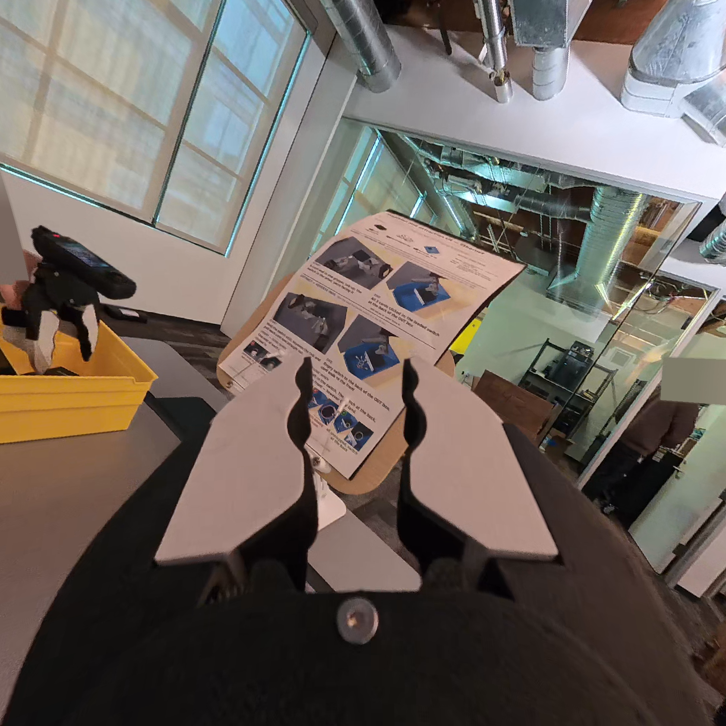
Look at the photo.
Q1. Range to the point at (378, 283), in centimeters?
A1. Approximately 53.4cm.

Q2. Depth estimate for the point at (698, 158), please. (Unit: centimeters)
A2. The point at (698, 158) sits about 209.5cm away.

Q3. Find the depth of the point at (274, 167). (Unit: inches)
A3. Approximately 134.7in.

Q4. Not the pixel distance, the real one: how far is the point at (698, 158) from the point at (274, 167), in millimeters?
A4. They're about 3173mm apart.

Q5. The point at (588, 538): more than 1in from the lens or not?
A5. yep

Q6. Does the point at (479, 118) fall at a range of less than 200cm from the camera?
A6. nope

